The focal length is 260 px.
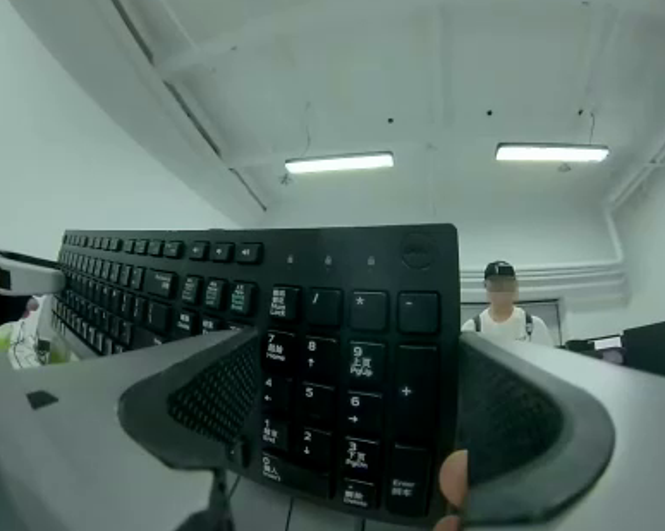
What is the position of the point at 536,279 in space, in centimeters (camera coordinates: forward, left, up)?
(277.3, -256.3, -29.4)

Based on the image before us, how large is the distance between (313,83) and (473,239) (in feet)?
9.08

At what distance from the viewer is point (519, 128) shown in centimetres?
215.3

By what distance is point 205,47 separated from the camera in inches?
72.67

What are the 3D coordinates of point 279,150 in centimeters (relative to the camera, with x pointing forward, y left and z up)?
(320.2, 74.0, 150.8)

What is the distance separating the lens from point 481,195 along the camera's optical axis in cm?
322.2

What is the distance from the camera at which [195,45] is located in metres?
1.76

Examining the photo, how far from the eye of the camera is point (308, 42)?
1.79m

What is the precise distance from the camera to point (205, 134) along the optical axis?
3.01 m

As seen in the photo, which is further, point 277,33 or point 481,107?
point 481,107

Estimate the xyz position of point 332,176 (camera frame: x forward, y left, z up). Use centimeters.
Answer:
(357.5, 1.2, 127.9)

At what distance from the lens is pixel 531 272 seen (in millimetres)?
2635

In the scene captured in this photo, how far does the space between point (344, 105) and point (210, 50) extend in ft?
5.00

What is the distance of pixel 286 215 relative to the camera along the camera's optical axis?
14.228 feet

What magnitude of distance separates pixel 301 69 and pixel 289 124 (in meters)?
0.79

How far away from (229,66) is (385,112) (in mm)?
1786

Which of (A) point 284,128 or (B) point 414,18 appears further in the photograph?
(A) point 284,128

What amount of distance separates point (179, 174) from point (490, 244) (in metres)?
3.97

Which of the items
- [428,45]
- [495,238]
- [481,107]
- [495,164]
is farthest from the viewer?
[495,238]

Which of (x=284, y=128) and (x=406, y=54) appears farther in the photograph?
(x=284, y=128)

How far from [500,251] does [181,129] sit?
4302 millimetres

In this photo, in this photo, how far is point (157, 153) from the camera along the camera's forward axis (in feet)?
7.78

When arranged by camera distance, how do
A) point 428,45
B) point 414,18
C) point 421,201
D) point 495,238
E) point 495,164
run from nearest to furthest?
point 414,18
point 428,45
point 495,164
point 495,238
point 421,201
